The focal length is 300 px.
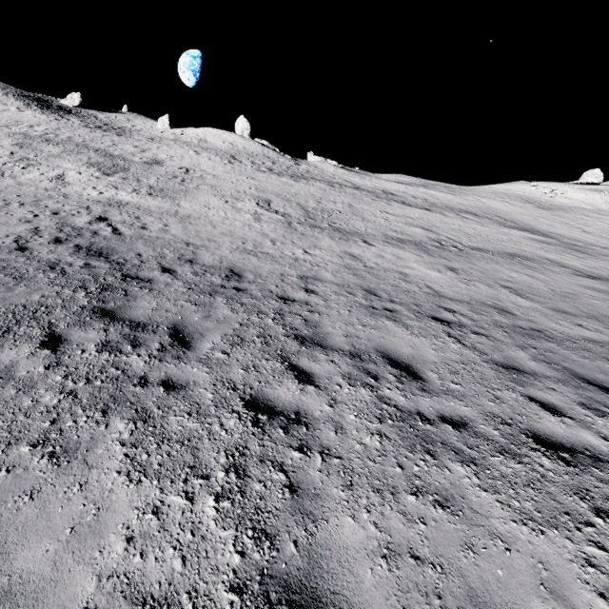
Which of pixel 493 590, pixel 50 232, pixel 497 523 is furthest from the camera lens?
pixel 50 232

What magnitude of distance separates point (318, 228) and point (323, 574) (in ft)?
52.1

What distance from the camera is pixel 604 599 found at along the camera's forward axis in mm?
2633

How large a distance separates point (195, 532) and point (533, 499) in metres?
3.64

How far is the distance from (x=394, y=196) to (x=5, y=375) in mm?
32738

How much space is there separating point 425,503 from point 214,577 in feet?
7.11

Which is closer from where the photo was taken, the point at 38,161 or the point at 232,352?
the point at 232,352

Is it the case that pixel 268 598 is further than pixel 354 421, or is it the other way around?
pixel 354 421

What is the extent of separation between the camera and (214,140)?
45.2 metres

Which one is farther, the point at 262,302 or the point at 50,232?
the point at 50,232

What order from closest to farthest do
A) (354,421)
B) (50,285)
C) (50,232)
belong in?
(354,421) < (50,285) < (50,232)

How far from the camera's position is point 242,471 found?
10.8ft

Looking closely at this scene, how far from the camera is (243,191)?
22.6 metres

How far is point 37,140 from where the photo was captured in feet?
92.1

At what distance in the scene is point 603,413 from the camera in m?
5.12

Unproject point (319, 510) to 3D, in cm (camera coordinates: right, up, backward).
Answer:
(15, -205, -303)

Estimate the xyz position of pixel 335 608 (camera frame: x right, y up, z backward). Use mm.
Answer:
(240, -2360, -2363)

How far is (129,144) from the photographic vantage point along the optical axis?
33.8 metres

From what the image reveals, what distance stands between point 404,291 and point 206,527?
8625 millimetres

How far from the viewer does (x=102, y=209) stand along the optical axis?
47.4ft

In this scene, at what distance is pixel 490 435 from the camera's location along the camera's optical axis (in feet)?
14.1

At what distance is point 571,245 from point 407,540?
29111 millimetres

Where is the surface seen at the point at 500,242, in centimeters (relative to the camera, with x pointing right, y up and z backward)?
(1326, 421, -2055)
